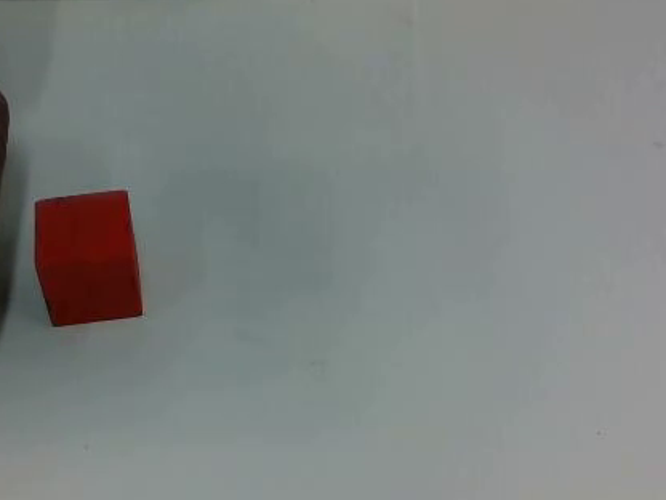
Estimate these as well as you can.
Give me the width of the red cube seen at x=85, y=247, please.
(1) 35 millimetres
(2) 50 millimetres
2
